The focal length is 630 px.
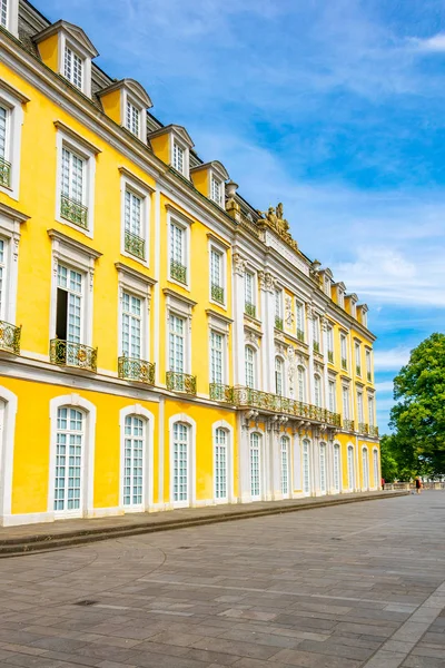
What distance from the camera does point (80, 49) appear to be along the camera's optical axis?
18078 millimetres

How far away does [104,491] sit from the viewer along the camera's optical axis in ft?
55.9

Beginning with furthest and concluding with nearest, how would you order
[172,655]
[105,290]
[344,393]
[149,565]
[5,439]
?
[344,393] > [105,290] > [5,439] > [149,565] > [172,655]

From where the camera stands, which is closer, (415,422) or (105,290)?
(105,290)

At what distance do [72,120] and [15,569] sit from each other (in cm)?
1246

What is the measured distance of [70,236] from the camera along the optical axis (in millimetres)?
16844

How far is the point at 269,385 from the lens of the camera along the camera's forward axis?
91.6 feet

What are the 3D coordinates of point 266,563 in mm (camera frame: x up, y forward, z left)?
(-3588, 9852, -686)

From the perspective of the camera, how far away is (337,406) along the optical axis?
3853 cm

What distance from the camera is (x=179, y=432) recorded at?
21.4m

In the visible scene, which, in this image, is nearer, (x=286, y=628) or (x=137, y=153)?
(x=286, y=628)

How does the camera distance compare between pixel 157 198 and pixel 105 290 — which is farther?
pixel 157 198

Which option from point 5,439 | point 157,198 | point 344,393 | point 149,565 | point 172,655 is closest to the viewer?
point 172,655

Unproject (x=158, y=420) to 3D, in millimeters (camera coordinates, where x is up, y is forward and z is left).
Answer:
(-2721, 19906, 2019)

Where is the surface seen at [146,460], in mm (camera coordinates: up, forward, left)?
(-3853, 19250, 2326)

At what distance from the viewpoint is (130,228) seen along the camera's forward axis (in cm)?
1991

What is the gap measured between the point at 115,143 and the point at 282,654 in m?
16.8

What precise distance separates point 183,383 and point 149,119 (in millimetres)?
9416

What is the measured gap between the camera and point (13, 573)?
9.05m

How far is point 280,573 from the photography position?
29.2 ft

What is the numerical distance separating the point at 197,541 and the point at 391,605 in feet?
22.1

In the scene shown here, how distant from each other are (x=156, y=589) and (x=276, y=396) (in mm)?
20415

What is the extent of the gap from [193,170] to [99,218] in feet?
26.6
